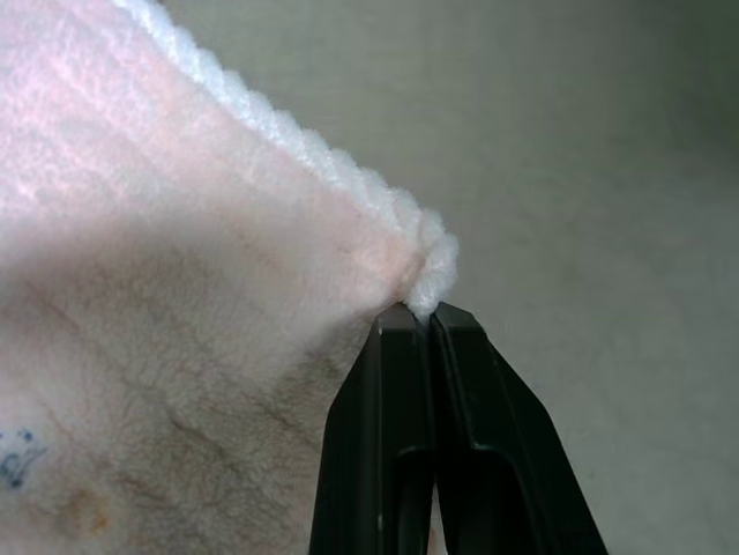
From the lens, the spot at pixel (109, 306) is about 9.5 centimetres away.
The range from the camera to the spot at pixel (473, 325) is 7.9 centimetres.
The scene depth at the spot at pixel (303, 434) is 8.9 centimetres.
The nearer to the camera, of the spot at pixel (457, 330) and the spot at pixel (259, 230), is the spot at pixel (457, 330).
From the lens, the spot at pixel (419, 393) is about 6.6 centimetres away.
The camera's distance to the spot at pixel (136, 411) comes out to 8.8 centimetres.
